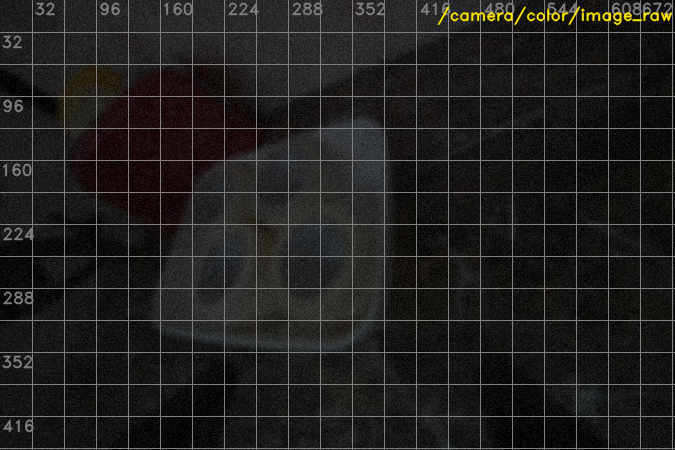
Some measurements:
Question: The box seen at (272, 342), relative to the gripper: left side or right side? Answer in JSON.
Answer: {"value": "left"}

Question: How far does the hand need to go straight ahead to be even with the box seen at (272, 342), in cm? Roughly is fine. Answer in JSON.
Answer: {"value_cm": 11}

